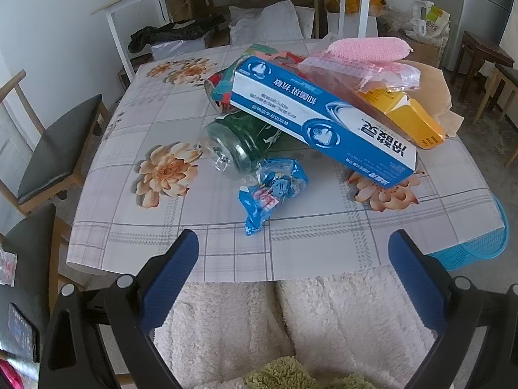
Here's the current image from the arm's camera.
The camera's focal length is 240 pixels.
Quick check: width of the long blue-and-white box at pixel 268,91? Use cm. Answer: 5.6 cm wide.
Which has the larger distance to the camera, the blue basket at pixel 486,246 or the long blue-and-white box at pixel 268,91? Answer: Looks like the blue basket.
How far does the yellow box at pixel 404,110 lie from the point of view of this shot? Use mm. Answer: 196 mm, roughly.
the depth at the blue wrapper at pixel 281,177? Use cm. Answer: About 22.8 cm.
